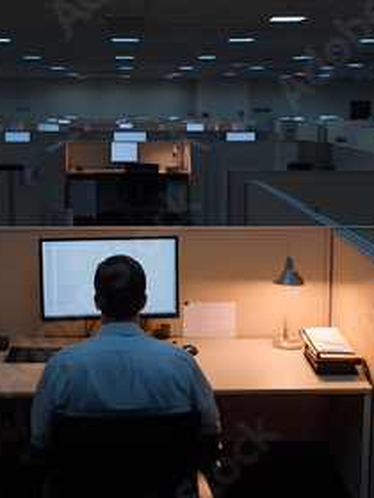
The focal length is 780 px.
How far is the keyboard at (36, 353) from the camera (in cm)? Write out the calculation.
Edges: (4, 361), (62, 347)
True size ≈ 20.8 cm
Size in the image = √((62 − 4)² + (361 − 347)²) = 60 px
Depth = focal length × true size ÷ size in the image = 780 × 20.8 ÷ 60 = 270.4 cm
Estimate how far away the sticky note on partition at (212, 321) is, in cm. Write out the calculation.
Edges: (182, 319), (236, 319)
True size ≈ 20.3 cm
Size in the image = 236 − 182 = 54 px
Depth = focal length × true size ÷ size in the image = 780 × 20.3 ÷ 54 = 293.2 cm
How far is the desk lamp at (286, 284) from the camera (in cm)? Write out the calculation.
Edges: (290, 254), (288, 350)
True size ≈ 33.4 cm
Size in the image = √((290 − 288)² + (350 − 254)²) = 96 px
Depth = focal length × true size ÷ size in the image = 780 × 33.4 ÷ 96 = 271.4 cm
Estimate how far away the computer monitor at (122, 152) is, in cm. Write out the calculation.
Edges: (110, 152), (137, 152)
True size ≈ 33.4 cm
Size in the image = 137 − 110 = 27 px
Depth = focal length × true size ÷ size in the image = 780 × 33.4 ÷ 27 = 964.9 cm
